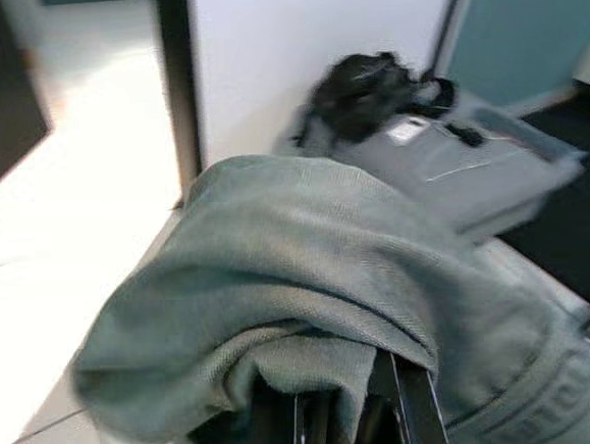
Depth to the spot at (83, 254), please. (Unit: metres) 1.136 m, roughly.
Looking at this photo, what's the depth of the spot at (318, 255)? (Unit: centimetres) Maybe 7.5 cm.
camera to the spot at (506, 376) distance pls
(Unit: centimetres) Its depth is about 10.5 cm.
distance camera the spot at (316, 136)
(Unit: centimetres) The depth is 105.9 cm.
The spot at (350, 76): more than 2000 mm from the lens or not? Nope.
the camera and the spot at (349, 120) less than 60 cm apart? Nope.
